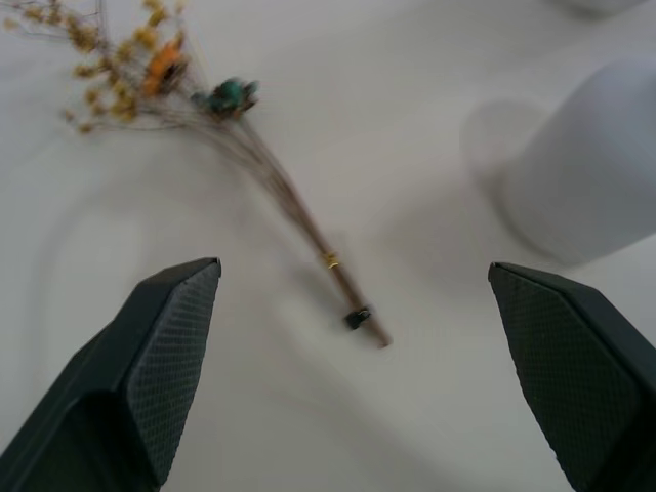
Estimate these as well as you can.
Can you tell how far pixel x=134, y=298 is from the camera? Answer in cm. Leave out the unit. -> 7.3
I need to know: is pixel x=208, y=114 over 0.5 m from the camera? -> no
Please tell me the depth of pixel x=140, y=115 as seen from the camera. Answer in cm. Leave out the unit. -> 22.5
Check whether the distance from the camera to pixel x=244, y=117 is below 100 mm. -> no
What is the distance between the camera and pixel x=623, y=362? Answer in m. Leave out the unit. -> 0.061
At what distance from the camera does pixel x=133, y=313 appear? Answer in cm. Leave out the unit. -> 6.9
